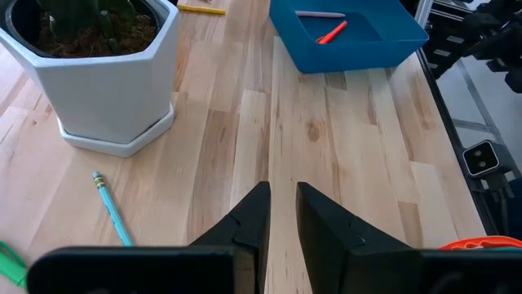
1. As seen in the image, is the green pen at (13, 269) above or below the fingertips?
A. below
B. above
A
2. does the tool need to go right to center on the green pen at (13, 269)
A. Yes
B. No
B
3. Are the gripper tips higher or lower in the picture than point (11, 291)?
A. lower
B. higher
B
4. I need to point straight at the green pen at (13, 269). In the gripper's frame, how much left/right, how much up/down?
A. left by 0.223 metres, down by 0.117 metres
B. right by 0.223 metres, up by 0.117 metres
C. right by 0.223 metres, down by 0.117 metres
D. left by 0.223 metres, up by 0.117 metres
A
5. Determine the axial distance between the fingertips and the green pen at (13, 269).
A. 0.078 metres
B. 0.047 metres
A
